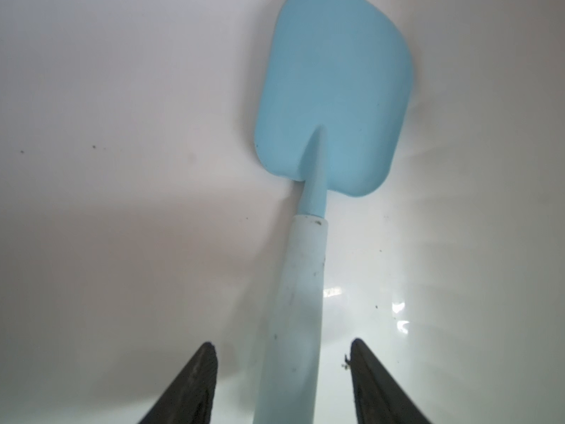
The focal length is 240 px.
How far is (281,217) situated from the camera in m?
0.115

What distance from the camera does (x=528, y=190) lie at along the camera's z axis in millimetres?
83

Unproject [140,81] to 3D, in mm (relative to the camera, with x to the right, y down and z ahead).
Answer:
(-59, -51, 100)

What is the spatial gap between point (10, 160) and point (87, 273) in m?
0.049

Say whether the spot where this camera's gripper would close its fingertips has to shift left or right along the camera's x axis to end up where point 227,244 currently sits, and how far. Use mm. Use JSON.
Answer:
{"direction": "left", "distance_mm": 26}

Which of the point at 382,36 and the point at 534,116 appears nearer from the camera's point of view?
the point at 534,116

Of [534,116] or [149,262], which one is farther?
[149,262]

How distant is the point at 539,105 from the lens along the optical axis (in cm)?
7.7

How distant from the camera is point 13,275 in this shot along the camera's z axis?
93 millimetres

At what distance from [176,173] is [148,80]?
0.037 metres

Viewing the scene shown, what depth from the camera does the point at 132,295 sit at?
103mm

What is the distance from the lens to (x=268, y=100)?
0.105 metres

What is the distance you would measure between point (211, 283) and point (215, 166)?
5.0 cm

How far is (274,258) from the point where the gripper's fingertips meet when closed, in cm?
3.8

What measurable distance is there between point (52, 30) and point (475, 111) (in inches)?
6.57

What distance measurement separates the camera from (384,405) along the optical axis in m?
0.062

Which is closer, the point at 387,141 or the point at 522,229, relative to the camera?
the point at 522,229

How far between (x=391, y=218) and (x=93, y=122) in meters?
0.145

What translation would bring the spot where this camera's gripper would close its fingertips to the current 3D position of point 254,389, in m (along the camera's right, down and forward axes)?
(-0.015, 0.030, 0.022)

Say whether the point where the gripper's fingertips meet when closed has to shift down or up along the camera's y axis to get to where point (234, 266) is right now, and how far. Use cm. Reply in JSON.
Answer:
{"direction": "up", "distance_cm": 2.8}

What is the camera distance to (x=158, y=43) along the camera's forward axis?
101mm

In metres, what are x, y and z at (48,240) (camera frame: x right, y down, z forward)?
(-0.094, 0.011, 0.095)

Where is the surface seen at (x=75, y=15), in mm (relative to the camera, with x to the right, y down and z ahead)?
(-81, -72, 95)

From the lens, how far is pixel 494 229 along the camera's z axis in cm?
9.4

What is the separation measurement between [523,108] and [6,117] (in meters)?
0.187
